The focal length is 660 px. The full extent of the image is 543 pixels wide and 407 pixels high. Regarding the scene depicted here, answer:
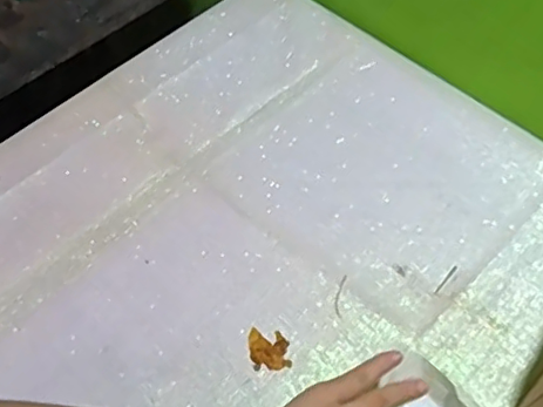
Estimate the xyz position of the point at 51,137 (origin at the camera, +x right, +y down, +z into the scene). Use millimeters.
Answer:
(-232, -69, 666)

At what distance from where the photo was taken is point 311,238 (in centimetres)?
64.1

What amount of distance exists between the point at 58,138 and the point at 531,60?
47.6 centimetres

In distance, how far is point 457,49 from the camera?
729 mm

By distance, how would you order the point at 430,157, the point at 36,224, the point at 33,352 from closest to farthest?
the point at 33,352 → the point at 36,224 → the point at 430,157

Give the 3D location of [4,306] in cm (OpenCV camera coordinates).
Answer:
(-24.2, 9.3, 57.6)

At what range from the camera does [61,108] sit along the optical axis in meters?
0.690

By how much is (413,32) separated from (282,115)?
18.0 cm

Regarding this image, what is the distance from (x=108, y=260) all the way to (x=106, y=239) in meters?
0.023

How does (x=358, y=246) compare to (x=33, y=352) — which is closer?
(x=33, y=352)

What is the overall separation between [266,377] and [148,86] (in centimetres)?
33.4

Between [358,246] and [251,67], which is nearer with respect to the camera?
[358,246]

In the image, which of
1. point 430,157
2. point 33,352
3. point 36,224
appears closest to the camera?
point 33,352

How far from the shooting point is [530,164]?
0.703 metres

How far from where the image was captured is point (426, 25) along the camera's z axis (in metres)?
0.741

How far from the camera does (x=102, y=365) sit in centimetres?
55.8

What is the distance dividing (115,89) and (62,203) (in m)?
0.147

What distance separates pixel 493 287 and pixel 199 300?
0.261 m

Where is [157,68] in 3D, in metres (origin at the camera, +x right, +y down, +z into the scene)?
(-0.129, -0.153, 0.726)

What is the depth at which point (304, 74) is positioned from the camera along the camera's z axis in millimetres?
747

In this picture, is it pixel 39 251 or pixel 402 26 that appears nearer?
pixel 39 251

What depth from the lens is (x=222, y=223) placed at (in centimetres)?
64.2

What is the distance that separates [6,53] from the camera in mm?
733
